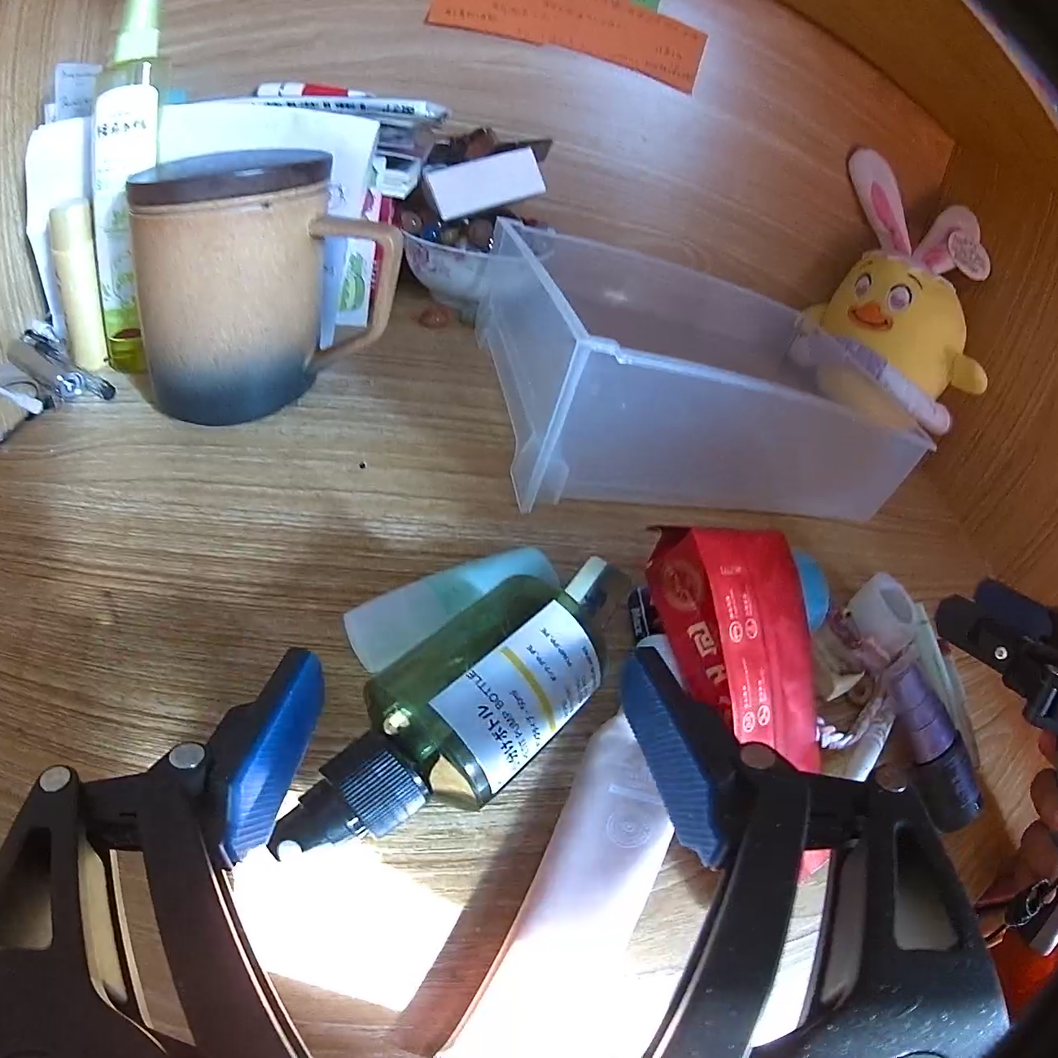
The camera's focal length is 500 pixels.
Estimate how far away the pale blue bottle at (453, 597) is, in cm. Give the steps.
Real size ~ 7.2 cm
Edge pixels: (351, 647), (544, 553)
Size in the image = sqrt((544 - 351)**2 + (647 - 553)**2) = 215 px
Depth = focal length * real size / size in the image = 500 * 7.2 / 215 = 16.7 cm
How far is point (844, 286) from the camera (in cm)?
33.6
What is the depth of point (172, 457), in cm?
19.1
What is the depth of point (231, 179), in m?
0.135
